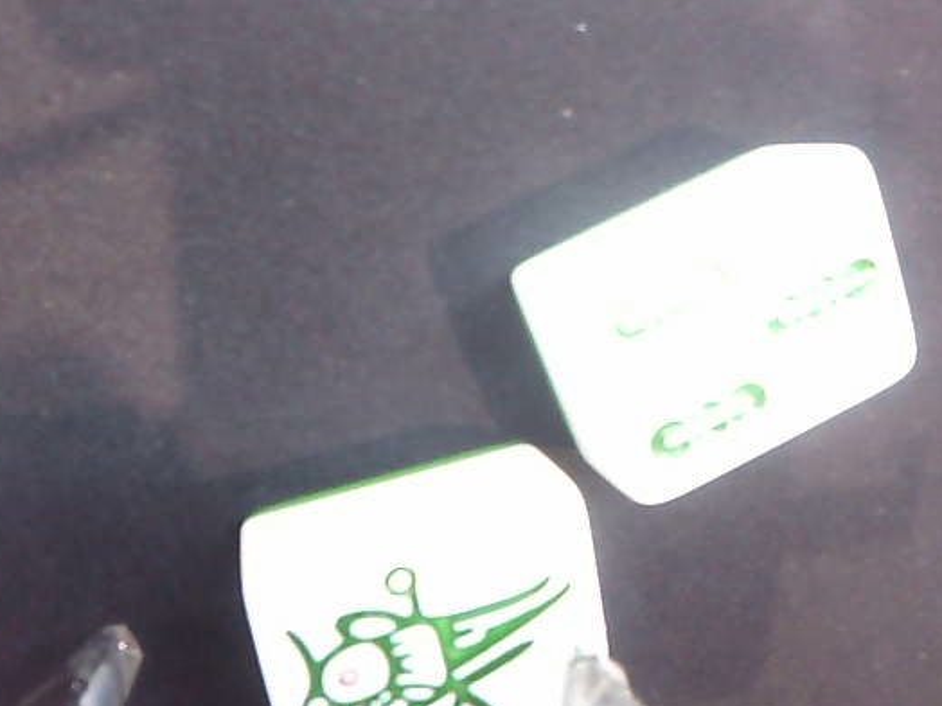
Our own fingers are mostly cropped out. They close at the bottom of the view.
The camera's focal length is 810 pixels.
In this image, is the neighbour at (718, 315) less than 0.1 m from the tips of the fingers?
a) Yes b) No
a)
my fingertips and the bird-marked tile at (423, 629): how far apart?
0.012 m.
